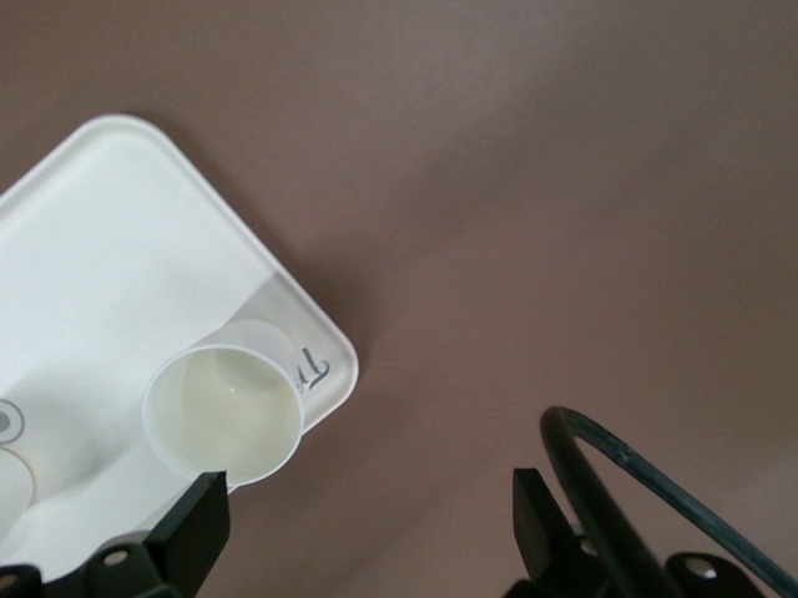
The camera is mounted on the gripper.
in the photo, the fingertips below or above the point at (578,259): below
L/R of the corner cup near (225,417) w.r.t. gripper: left
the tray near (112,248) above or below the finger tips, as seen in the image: above
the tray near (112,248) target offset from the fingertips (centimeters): left 16.0, up 7.6, forward 13.2
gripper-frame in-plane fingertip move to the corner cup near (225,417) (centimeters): left 9.2, down 2.3
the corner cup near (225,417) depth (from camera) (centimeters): 28.3
